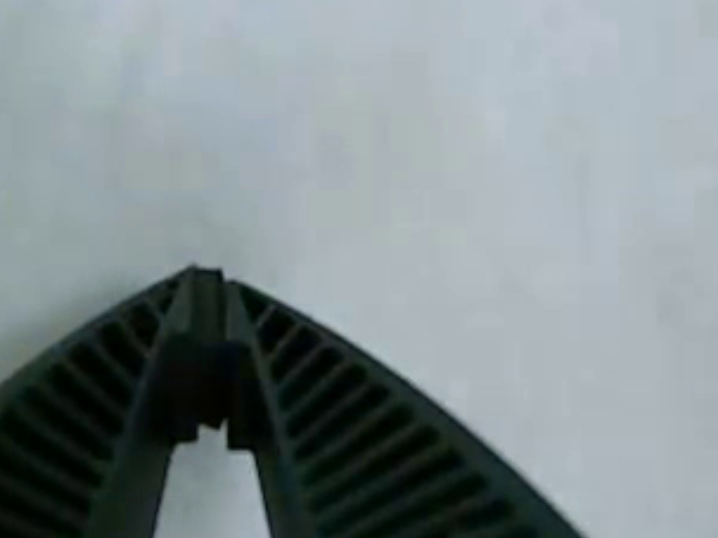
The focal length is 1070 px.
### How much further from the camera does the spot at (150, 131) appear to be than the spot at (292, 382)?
24 millimetres

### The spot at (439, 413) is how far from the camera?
103 millimetres

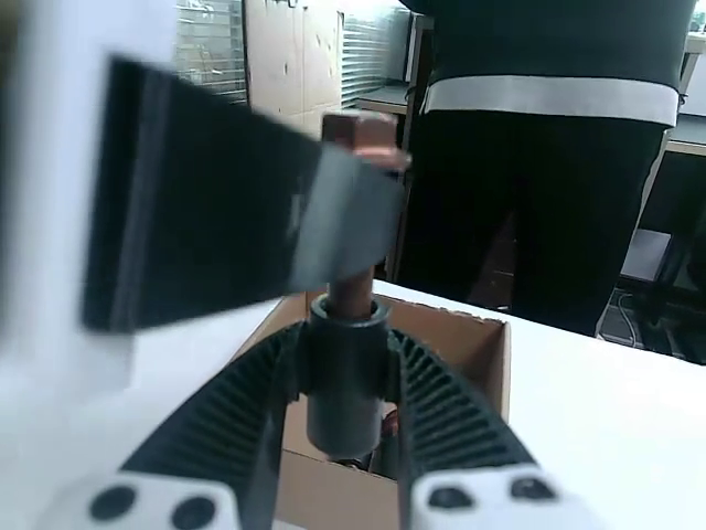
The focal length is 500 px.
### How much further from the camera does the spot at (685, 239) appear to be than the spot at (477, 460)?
1533 millimetres

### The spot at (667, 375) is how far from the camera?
392 millimetres

